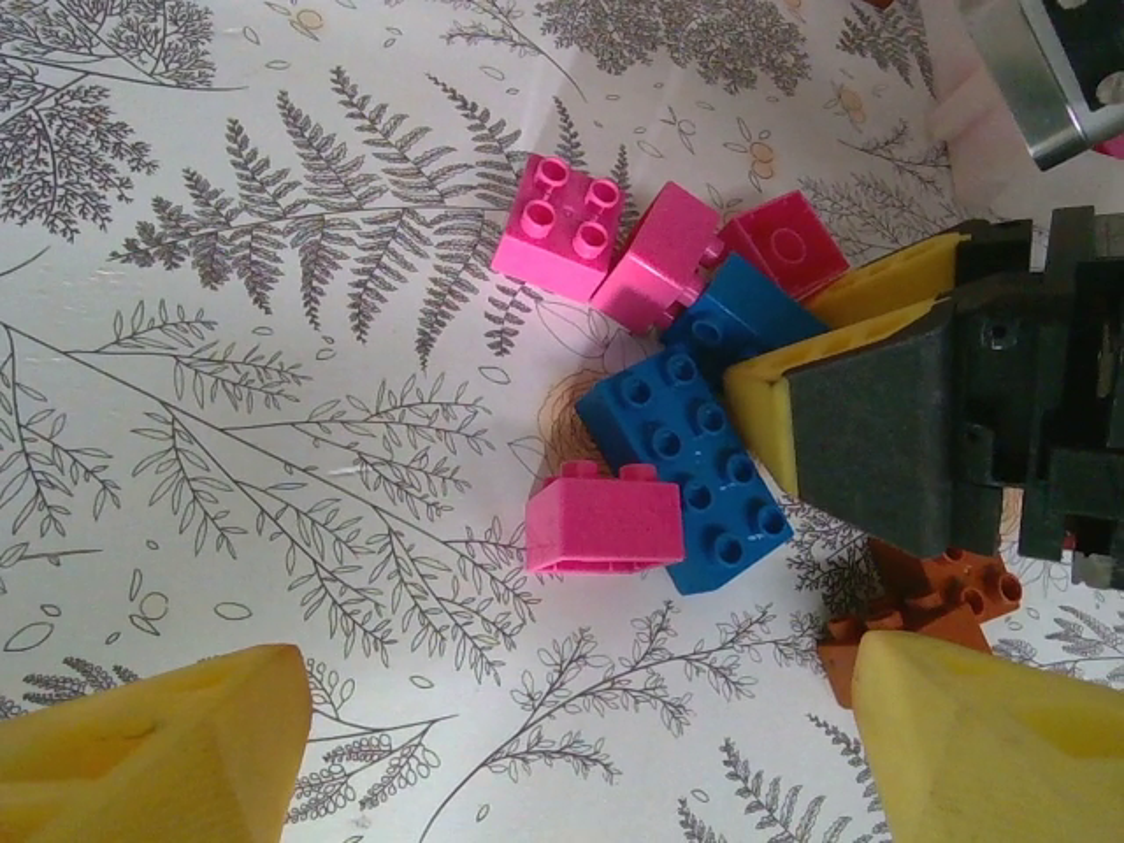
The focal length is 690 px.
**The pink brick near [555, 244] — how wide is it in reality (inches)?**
1.2 in

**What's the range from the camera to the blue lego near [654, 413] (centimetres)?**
18.8 cm

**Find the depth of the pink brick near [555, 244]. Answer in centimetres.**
19.5 cm

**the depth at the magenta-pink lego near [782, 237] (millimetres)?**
222 mm

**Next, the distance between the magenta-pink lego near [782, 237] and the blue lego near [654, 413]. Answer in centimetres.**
8.1 cm

